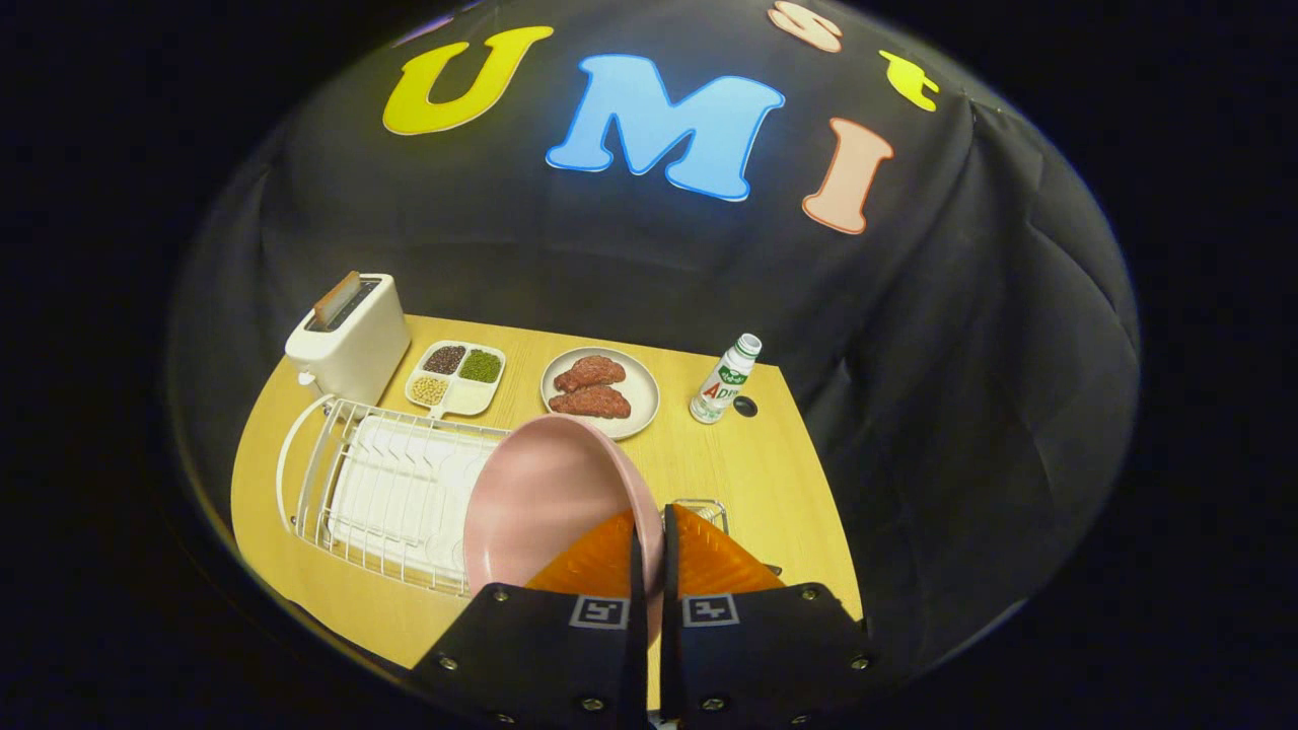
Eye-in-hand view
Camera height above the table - 17.2 inches
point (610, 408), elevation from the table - 0.8 inches
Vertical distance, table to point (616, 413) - 0.7 inches
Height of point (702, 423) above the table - 0.0 inches
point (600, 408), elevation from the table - 0.8 inches
